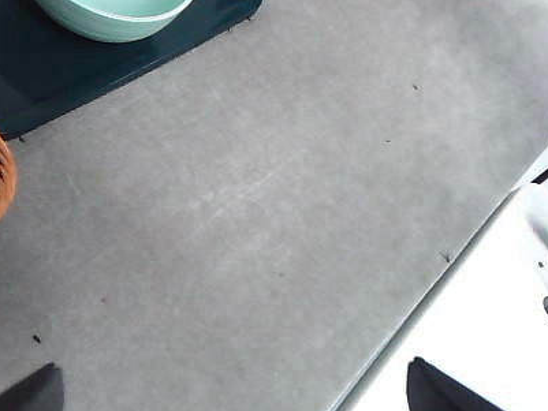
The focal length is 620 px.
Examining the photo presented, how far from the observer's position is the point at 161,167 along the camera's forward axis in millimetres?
412

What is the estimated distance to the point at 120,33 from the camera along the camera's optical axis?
0.398 m

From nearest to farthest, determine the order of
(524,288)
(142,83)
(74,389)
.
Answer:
1. (74,389)
2. (142,83)
3. (524,288)

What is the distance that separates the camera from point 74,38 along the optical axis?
41.8cm

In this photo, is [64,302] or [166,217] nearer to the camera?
[64,302]

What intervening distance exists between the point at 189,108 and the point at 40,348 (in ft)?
0.644

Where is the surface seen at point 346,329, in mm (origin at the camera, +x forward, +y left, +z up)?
(432, -50, -87)

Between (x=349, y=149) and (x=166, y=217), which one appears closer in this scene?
(x=166, y=217)

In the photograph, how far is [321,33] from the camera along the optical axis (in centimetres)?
53.7

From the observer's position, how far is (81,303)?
1.154ft

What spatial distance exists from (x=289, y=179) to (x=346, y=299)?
97 millimetres

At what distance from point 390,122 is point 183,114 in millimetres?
189

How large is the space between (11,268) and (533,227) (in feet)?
1.434

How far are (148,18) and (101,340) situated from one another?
0.198 metres

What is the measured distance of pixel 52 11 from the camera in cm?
38.7

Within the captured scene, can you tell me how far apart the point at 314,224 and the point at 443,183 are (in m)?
0.143

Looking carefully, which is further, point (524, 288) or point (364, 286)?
point (524, 288)

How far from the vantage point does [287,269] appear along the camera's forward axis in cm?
42.8

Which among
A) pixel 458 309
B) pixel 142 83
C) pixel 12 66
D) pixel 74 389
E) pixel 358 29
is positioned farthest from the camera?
pixel 358 29

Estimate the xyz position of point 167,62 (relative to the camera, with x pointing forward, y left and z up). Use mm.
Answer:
(450, 77, 104)

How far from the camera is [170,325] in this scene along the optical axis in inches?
14.64

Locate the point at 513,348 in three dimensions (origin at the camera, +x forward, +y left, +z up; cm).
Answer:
(49.5, -18.6, -11.3)

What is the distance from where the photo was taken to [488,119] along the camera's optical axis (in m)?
0.599
